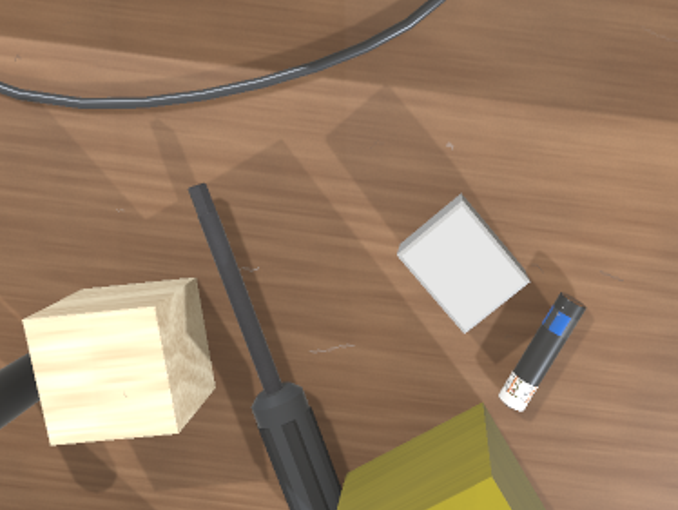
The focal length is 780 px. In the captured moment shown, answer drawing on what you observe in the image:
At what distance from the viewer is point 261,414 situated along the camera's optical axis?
0.274 metres

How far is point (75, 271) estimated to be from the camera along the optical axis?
0.963 ft

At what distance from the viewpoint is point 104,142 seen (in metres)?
0.283

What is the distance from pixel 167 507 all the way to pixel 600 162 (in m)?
0.207

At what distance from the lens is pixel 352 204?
0.275 m

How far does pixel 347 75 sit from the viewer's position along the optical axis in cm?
26.7

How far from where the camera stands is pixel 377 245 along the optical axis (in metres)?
0.277

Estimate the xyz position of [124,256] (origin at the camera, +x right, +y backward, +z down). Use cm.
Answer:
(-7.6, -29.0, 0.1)

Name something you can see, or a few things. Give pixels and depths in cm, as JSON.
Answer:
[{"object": "screwdriver", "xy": [278, 403], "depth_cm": 27.3}, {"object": "battery", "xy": [542, 351], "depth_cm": 26.5}]

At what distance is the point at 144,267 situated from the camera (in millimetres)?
290

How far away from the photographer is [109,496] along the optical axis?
30.9 cm

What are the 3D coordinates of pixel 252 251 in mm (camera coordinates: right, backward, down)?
(-30, -283, -1)
